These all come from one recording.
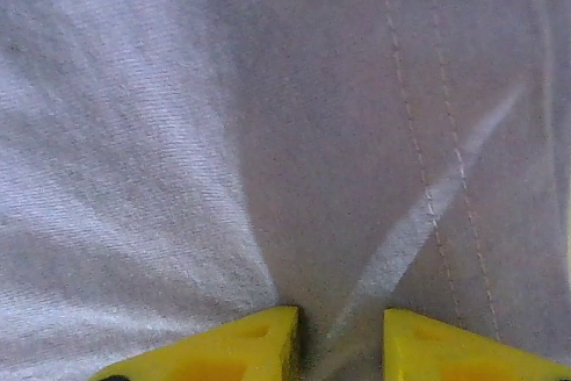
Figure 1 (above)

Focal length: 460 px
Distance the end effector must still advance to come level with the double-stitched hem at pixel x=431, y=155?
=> 0.5 centimeters
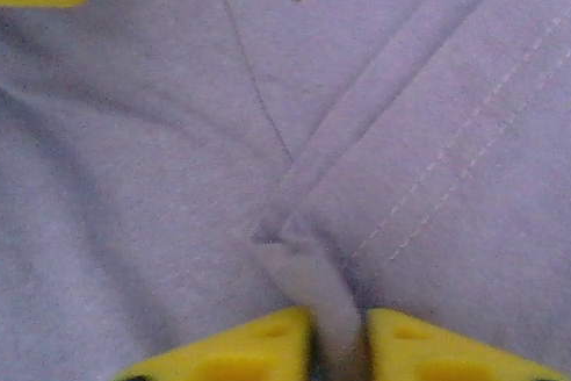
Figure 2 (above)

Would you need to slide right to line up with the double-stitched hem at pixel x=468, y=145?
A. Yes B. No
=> A
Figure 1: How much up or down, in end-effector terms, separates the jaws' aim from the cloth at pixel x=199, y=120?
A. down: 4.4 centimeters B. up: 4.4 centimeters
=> B
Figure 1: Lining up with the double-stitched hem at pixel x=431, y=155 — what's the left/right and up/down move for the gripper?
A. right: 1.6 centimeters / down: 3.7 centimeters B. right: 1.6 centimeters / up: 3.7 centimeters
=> B
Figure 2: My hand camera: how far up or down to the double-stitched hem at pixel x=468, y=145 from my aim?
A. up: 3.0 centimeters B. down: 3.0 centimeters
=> A
